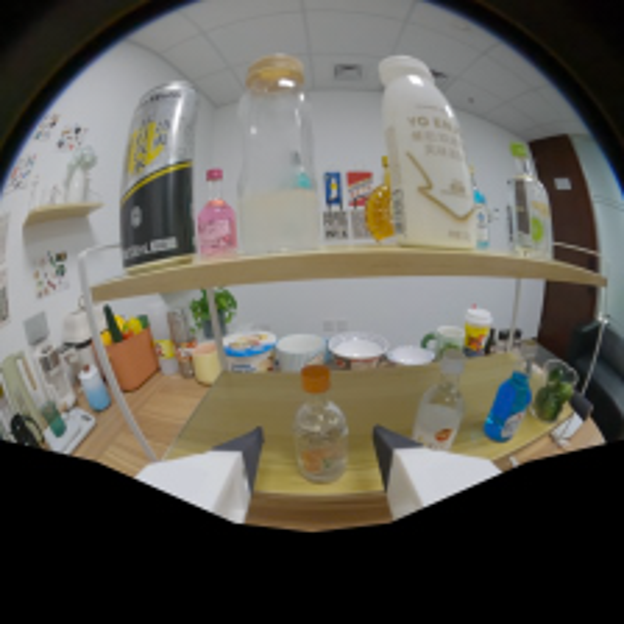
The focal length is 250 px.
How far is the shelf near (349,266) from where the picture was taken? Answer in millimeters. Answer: 98
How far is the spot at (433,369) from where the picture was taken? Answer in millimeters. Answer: 307
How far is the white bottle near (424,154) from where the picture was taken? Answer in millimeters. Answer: 95
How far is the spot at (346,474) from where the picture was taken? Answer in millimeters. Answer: 163
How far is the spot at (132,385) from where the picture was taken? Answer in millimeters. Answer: 515
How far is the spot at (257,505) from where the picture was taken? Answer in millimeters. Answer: 258
